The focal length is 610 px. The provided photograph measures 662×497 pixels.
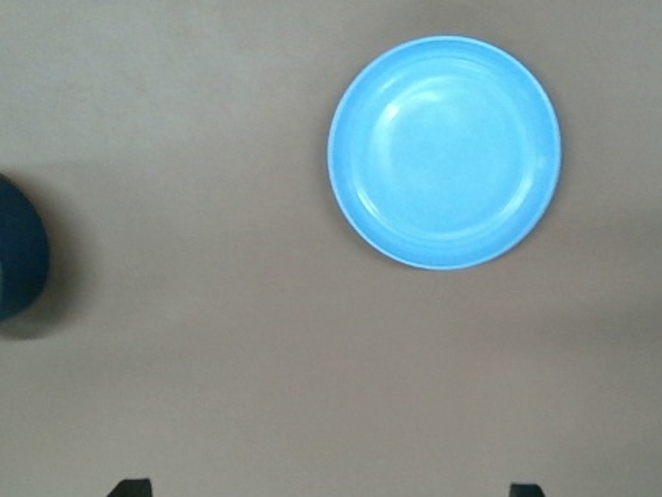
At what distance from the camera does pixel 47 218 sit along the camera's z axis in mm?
628

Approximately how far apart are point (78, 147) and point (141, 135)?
0.215 ft

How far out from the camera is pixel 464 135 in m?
0.534

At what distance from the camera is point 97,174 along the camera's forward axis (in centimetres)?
60.9

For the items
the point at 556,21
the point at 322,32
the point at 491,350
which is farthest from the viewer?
the point at 491,350

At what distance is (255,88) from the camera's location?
563mm

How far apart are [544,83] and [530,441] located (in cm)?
34.8

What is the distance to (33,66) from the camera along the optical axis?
0.595 meters

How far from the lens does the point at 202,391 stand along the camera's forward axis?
0.643m

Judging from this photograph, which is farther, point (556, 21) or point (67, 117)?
point (67, 117)

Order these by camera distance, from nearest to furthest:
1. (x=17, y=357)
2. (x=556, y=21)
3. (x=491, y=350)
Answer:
(x=556, y=21) < (x=491, y=350) < (x=17, y=357)

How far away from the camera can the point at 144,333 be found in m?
0.639

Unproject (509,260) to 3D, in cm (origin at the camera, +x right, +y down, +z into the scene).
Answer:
(16.8, 1.1, 55.6)

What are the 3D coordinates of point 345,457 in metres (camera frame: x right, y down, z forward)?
(0.016, 0.221, 0.632)

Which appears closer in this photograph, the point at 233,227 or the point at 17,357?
the point at 233,227

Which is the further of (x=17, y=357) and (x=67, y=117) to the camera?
(x=17, y=357)

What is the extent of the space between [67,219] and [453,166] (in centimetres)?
38.4

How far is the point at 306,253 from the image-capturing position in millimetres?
589

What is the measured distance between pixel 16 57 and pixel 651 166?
23.37 inches

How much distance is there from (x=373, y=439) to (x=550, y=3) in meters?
0.446

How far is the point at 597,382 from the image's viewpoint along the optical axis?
56.7 centimetres

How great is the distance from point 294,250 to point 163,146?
15.8cm

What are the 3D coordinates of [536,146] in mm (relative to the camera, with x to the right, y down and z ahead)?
(179, -89, 519)
